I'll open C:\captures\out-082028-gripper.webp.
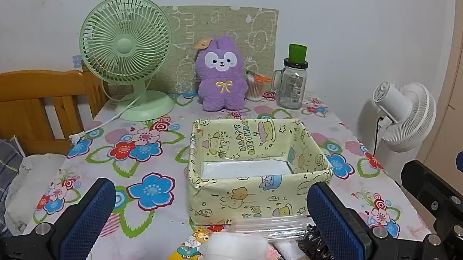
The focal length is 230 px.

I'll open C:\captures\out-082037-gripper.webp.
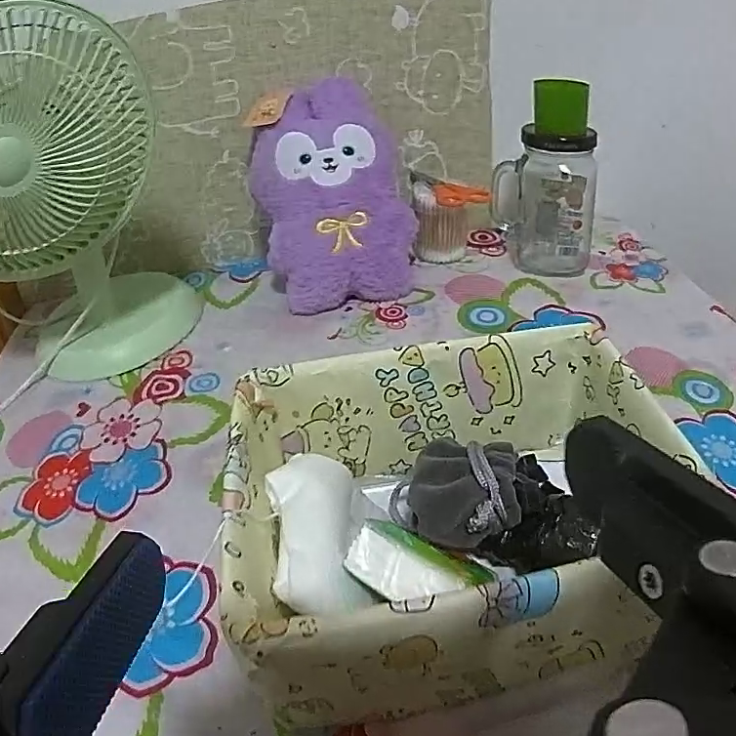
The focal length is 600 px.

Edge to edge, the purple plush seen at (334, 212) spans 0.13 m.
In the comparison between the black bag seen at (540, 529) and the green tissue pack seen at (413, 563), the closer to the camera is the green tissue pack.
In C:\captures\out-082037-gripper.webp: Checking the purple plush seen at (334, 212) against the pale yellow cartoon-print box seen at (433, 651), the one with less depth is the pale yellow cartoon-print box.
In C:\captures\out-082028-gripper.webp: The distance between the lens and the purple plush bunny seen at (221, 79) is 0.62 m.
